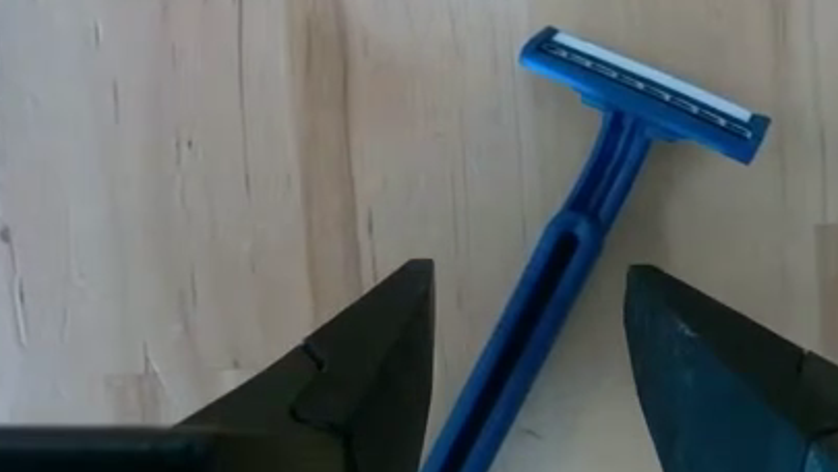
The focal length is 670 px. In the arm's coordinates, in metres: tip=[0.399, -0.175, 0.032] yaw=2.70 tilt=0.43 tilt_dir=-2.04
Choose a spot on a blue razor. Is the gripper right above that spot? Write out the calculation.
Blue razor: at (656, 108)
Going straight down, the gripper lands at: (528, 301)
Gap right in the image ≈ 0.020 m
Gap up in the image ≈ 0.030 m
Image right, in the arm's axes = (cos(yaw), sin(yaw)) = (cos(2.70), sin(2.70)) = (-0.904, 0.427)
Image up, in the arm's axes = (-sin(yaw), cos(yaw)) = (-0.427, -0.904)
Move = gap right * image right + gap up * image up = 0.020 * (-0.904, 0.427) + 0.030 * (-0.427, -0.904) = (-0.031, -0.019) m
Goal = tip + move = (0.399, -0.175) + (-0.031, -0.019) = (0.368, -0.194) m
Distance to move = sqrt((-0.031)^2 + (-0.019)^2) = 0.036 m
Lined up (within 0.02 m)? 0.036 >= 0.02, so no
